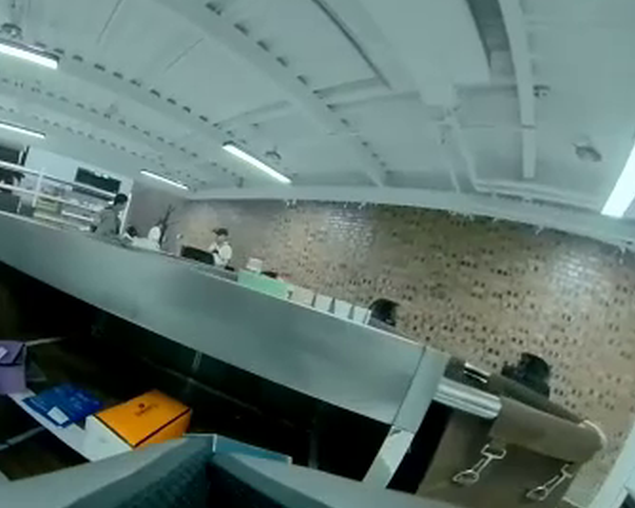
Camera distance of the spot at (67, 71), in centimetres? 210.4 centimetres
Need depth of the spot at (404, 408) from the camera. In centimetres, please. 25.3 centimetres
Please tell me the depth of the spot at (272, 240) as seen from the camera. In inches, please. 184.7 inches
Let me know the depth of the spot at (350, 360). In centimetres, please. 25.7 centimetres
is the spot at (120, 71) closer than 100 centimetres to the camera No
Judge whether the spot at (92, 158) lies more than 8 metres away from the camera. No
